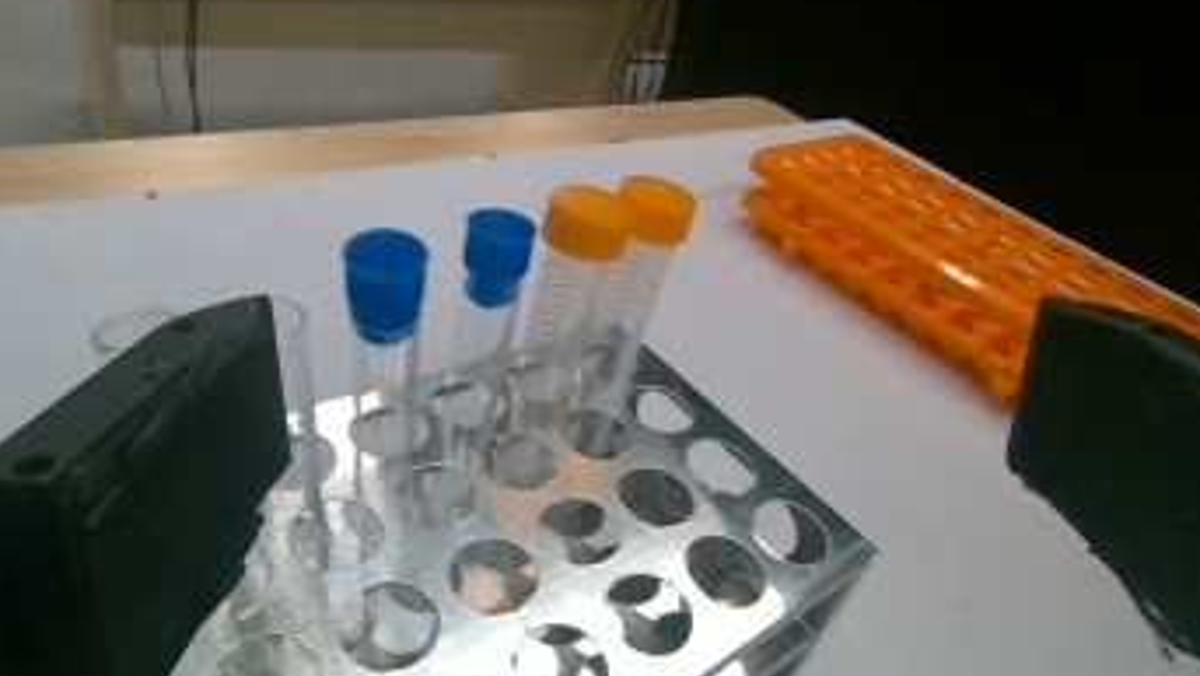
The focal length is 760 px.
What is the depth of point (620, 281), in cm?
20.0
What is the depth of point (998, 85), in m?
1.17
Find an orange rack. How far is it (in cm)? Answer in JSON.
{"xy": [939, 257], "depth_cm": 39.4}
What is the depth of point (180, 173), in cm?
43.3
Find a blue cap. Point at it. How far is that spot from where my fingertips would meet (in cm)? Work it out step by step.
Where the fingertips would meet: at (631, 362), depth ≈ 11.4 cm
Blue cap: at (383, 253), depth ≈ 15.0 cm
Ahead = object depth - fingertip depth = 15.0 - 11.4 = 3.6 cm
Right of the fingertips ≈ -4.6 cm
Down from the fingertips ≈ -1.9 cm
Straight-line distance = sqrt(ahead^2 + right^2 + down^2) = sqrt(3.6^2 + (-4.6)^2 + (-1.9)^2) = 6.1 cm
